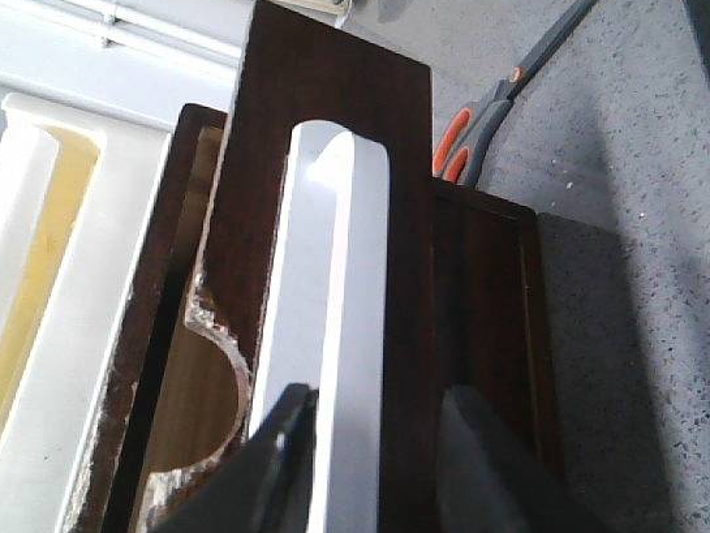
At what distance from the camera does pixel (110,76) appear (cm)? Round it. Maybe 95 cm.
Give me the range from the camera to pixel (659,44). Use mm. 308 mm or so.
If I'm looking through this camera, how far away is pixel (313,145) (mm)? Pixel (313,145) sits about 216 mm away.
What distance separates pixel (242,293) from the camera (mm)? I'd estimate 189 mm.
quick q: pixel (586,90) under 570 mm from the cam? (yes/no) Yes.
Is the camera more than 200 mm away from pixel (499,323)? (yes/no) Yes.
